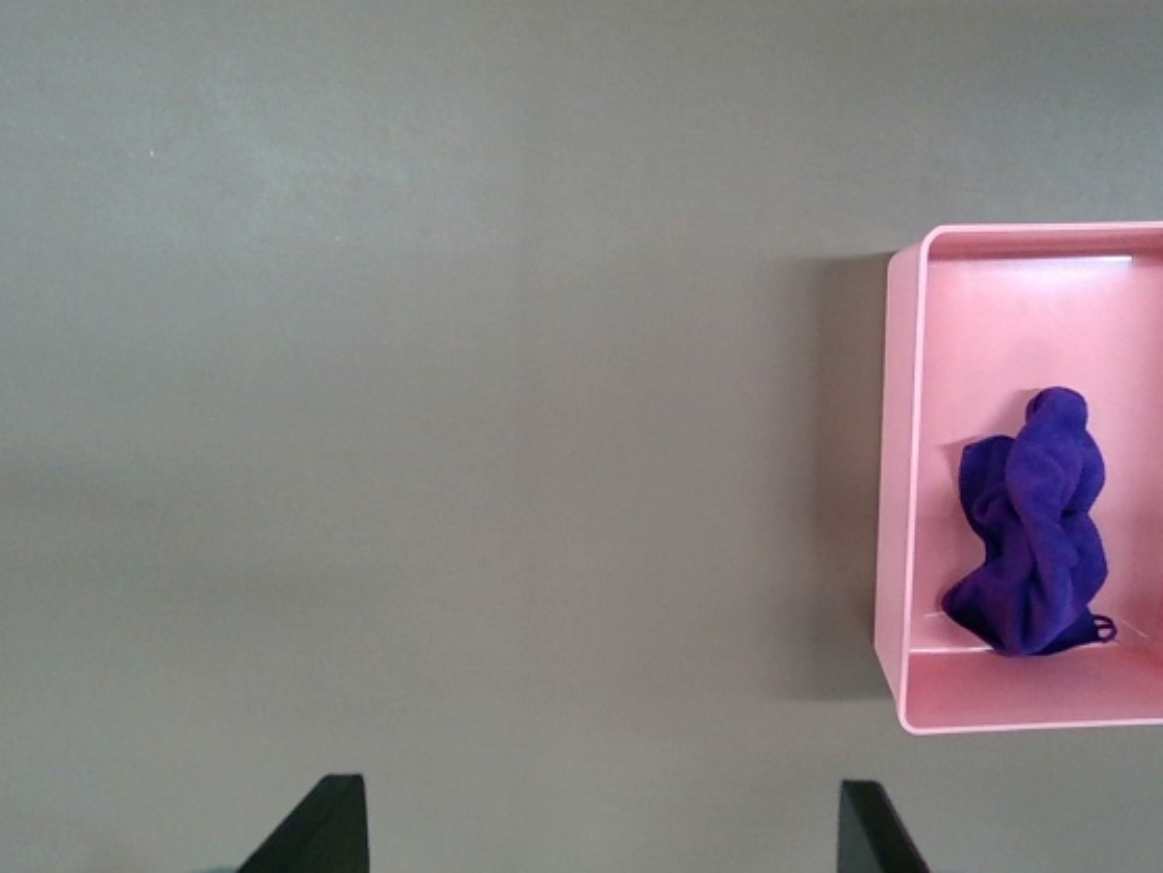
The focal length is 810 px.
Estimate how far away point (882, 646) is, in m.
0.60
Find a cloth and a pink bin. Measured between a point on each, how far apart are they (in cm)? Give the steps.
Cloth: at (1038, 531), depth ≈ 53.6 cm
Pink bin: at (894, 481), depth ≈ 54.4 cm
Difference in the image plane ≈ 10.0 cm
Depth difference = 54.4 - 53.6 = 0.8 cm
Straight-line distance = √(difference in the image plane² + depth difference²) = √(10.0² + 0.8²) = 10.0 cm
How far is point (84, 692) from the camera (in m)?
0.63
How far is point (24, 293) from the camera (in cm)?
55.3
